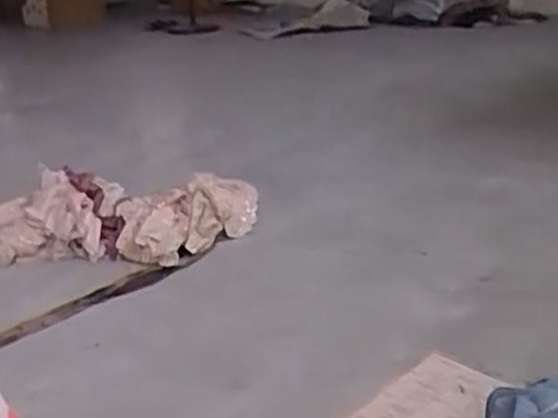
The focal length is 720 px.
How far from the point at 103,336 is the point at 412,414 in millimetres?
641

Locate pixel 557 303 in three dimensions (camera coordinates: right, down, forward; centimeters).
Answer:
(61.3, 20.9, 156.6)

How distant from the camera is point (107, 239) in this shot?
179.1 centimetres

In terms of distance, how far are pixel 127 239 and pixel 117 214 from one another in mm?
80

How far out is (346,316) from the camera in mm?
1557

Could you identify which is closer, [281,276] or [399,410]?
[399,410]

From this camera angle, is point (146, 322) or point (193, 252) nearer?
point (146, 322)

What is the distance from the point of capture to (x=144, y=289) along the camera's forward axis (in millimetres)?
1662

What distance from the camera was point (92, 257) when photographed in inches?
71.50

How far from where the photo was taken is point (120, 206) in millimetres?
1840

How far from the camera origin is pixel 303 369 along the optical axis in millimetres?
1324

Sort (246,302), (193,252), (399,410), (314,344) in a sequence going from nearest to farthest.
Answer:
(399,410) → (314,344) → (246,302) → (193,252)

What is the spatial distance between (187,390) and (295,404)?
21.2cm

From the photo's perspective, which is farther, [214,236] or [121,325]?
[214,236]

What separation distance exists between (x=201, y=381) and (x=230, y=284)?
353 mm

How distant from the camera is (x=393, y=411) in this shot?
1226 mm

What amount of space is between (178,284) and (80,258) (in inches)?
11.76

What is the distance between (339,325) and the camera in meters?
1.533

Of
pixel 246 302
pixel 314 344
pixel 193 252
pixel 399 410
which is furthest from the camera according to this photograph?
pixel 193 252

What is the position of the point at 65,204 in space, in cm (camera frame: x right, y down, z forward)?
(-52.5, -1.0, 181.0)

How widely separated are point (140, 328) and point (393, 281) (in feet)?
1.825

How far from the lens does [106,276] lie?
1756 mm

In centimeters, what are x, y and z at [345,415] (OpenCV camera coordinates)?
(11.0, 34.3, 119.5)
